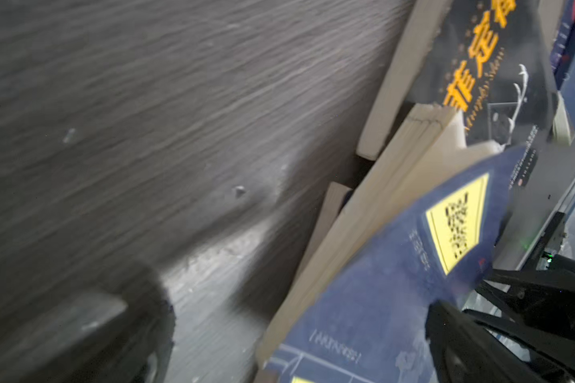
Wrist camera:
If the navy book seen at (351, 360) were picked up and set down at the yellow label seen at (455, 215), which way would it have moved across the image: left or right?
Right.
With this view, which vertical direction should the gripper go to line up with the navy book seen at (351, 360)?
Down.
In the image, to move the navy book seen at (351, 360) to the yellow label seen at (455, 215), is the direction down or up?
Up.
